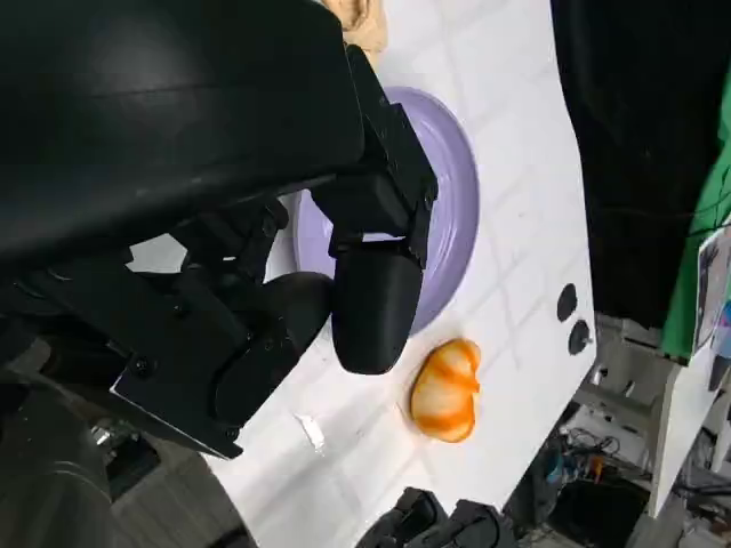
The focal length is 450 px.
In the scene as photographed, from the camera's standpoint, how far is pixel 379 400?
41.6 centimetres

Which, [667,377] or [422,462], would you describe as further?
[667,377]

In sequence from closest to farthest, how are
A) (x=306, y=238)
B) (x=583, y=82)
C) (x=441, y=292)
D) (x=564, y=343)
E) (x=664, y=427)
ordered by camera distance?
(x=306, y=238) < (x=441, y=292) < (x=564, y=343) < (x=583, y=82) < (x=664, y=427)

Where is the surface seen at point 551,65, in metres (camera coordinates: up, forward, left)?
(0.239, 0.504, -0.203)

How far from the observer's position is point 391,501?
17.99 inches

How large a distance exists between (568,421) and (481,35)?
83.68 inches

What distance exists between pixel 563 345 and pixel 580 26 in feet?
1.909

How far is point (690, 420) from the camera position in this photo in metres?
1.184

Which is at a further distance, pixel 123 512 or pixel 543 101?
pixel 123 512

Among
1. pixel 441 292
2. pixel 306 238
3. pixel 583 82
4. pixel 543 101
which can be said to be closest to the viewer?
pixel 306 238

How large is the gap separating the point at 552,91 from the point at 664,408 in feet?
2.769

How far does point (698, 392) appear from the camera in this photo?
3.880 feet

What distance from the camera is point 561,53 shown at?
84.9 cm

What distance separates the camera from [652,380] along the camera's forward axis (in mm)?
2683

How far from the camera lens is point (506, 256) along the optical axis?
0.519 m

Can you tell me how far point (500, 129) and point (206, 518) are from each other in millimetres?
1108

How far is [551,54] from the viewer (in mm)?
501

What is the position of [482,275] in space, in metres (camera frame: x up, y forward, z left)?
(0.000, 0.493, -0.121)

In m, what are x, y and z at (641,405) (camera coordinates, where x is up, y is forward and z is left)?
(-0.370, 1.263, -0.764)

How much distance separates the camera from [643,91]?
0.778 metres

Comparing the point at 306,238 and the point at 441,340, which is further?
the point at 441,340

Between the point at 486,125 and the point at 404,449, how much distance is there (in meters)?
0.336

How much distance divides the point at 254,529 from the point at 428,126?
348 mm
